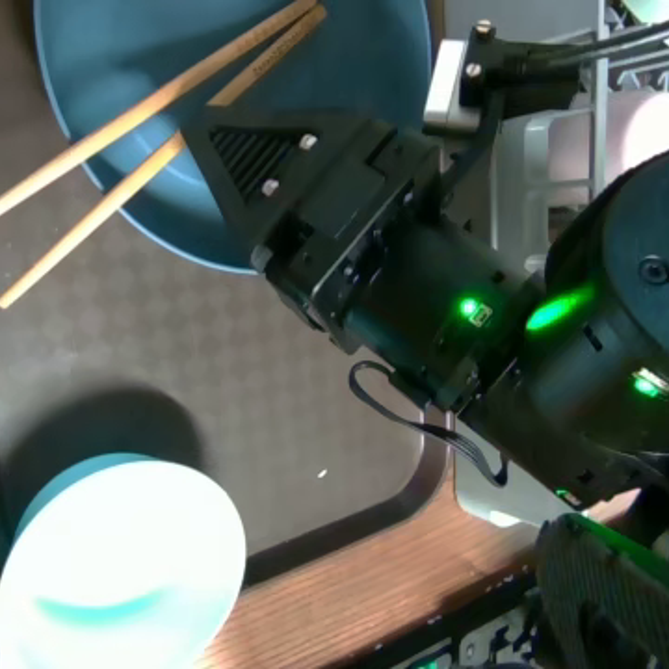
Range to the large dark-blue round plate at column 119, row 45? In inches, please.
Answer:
about 11.4 inches
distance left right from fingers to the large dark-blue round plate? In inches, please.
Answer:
2.5 inches to the left
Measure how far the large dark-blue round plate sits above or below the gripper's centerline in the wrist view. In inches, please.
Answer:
2.8 inches up
